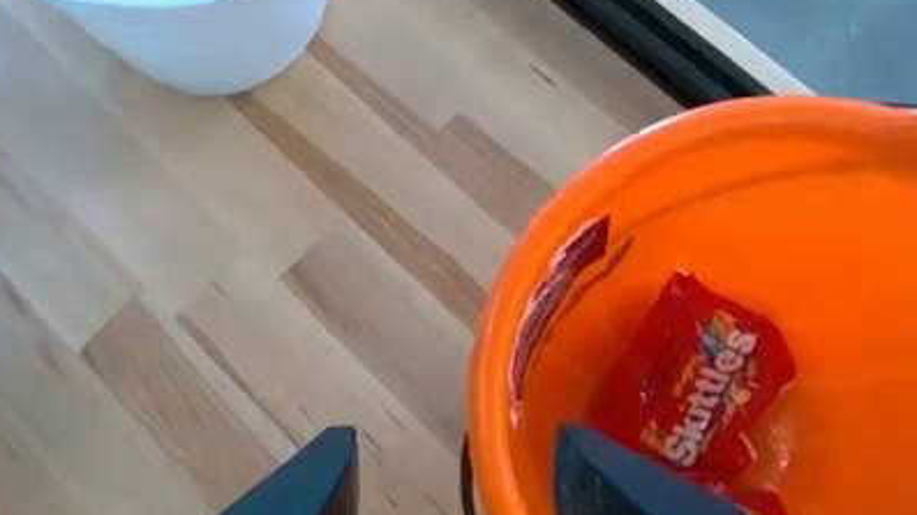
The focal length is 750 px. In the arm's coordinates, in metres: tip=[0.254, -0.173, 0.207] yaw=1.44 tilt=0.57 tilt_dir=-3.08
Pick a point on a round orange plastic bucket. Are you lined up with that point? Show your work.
Round orange plastic bucket: pixel (855, 213)
Where the gripper would land: (478, 465)
Error right in the image ≈ 0.112 m
Error up in the image ≈ 0.074 m
Image right, in the arm's axes = (cos(yaw), sin(yaw)) = (cos(1.44), sin(1.44)) = (0.130, 0.991)
Image up, in the arm's axes = (-sin(yaw), cos(yaw)) = (-0.991, 0.130)
Move = error right × image right + error up × image up = 0.112 × (0.130, 0.991) + 0.074 × (-0.991, 0.130) = (-0.059, 0.121) m
Goal = tip + move = (0.254, -0.173) + (-0.059, 0.121) = (0.195, -0.052) m
Distance to move = √((-0.059)² + 0.121²) = 0.135 m
Lined up (within 0.02 m)? 0.135 ≥ 0.02, so no
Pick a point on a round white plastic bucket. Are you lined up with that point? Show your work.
Round white plastic bucket: pixel (209, 15)
Where the gripper would land: (478, 465)
Error right in the image ≈ -0.096 m
Error up in the image ≈ 0.163 m
Image right, in the arm's axes = (cos(yaw), sin(yaw)) = (cos(1.44), sin(1.44)) = (0.130, 0.991)
Image up, in the arm's axes = (-sin(yaw), cos(yaw)) = (-0.991, 0.130)
Move = error right × image right + error up × image up = -0.096 × (0.130, 0.991) + 0.163 × (-0.991, 0.130) = (-0.174, -0.074) m
Goal = tip + move = (0.254, -0.173) + (-0.174, -0.074) = (0.080, -0.247) m
Distance to move = √((-0.174)² + (-0.074)²) = 0.189 m
Lined up (within 0.02 m)? 0.189 ≥ 0.02, so no
